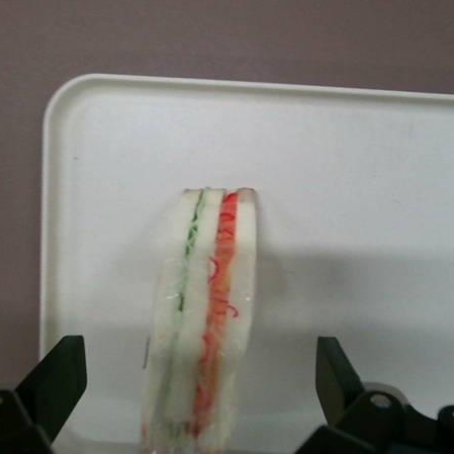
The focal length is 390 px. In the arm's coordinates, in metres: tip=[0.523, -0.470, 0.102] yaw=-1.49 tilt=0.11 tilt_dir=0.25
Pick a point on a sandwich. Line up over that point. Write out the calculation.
Sandwich: at (206, 313)
Going straight down, the gripper lands at: (207, 329)
Offset right in the image ≈ -0.001 m
Offset up in the image ≈ 0.005 m
Image right, in the arm's axes = (cos(yaw), sin(yaw)) = (cos(-1.49), sin(-1.49)) = (0.081, -0.997)
Image up, in the arm's axes = (-sin(yaw), cos(yaw)) = (0.997, 0.081)
Move = offset right × image right + offset up × image up = -0.001 × (0.081, -0.997) + 0.005 × (0.997, 0.081) = (0.005, 0.001) m
Goal = tip + move = (0.523, -0.470) + (0.005, 0.001) = (0.528, -0.469) m
Distance to move = √(0.005² + 0.001²) = 0.005 m
Already lined up (within 0.02 m)? 0.005 < 0.02, so yes
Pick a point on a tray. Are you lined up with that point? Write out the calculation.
Tray: at (392, 192)
Going straight down, the gripper lands at: (207, 329)
Offset right in the image ≈ 0.114 m
Offset up in the image ≈ 0.062 m
Image right, in the arm's axes = (cos(yaw), sin(yaw)) = (cos(-1.49), sin(-1.49)) = (0.081, -0.997)
Image up, in the arm's axes = (-sin(yaw), cos(yaw)) = (0.997, 0.081)
Move = offset right × image right + offset up × image up = 0.114 × (0.081, -0.997) + 0.062 × (0.997, 0.081) = (0.071, -0.109) m
Goal = tip + move = (0.523, -0.470) + (0.071, -0.109) = (0.594, -0.579) m
Distance to move = √(0.071² + (-0.109)²) = 0.130 m
Lined up (within 0.02 m)? 0.130 ≥ 0.02, so no
